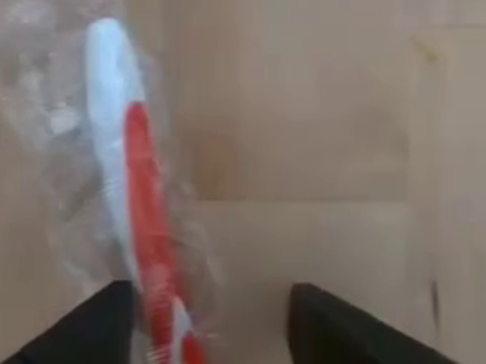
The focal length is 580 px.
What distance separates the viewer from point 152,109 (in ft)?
0.32

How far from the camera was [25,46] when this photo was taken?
0.319ft

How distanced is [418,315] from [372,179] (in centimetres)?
2.6

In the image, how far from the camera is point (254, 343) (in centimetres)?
10.0

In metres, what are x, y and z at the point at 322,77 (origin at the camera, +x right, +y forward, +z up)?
(0.013, 0.100, 0.017)

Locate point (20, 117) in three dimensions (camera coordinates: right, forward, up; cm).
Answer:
(-3.9, 9.7, 1.1)

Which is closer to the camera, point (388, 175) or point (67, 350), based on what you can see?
point (67, 350)

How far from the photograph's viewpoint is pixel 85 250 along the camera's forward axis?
98 millimetres

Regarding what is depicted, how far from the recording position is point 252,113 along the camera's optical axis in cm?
9.9

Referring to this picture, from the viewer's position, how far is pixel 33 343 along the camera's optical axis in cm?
7.5

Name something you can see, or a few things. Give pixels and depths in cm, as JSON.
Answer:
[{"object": "wrapped red-and-white toothbrush", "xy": [147, 265], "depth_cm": 9.5}]

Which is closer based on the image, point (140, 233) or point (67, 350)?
point (67, 350)

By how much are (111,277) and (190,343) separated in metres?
0.02

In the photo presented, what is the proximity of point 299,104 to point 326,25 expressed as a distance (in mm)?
14

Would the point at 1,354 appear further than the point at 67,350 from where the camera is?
Yes

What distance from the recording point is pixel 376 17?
0.330ft

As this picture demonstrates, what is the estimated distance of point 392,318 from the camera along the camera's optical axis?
0.338 ft

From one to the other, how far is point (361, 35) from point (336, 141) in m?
0.02
